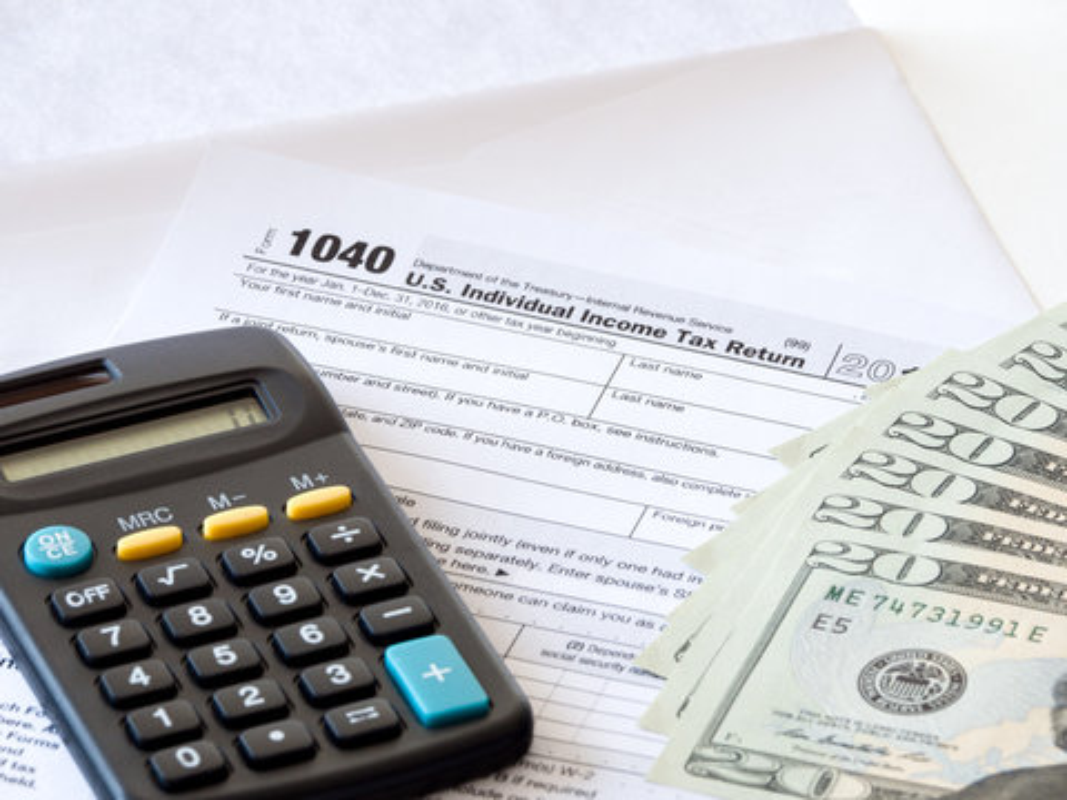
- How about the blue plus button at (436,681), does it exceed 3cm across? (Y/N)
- N
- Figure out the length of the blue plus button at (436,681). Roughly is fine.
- It's about 2cm long.
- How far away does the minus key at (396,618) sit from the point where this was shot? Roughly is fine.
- Maybe 49cm.
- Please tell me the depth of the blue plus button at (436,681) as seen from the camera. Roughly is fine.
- Around 48cm.
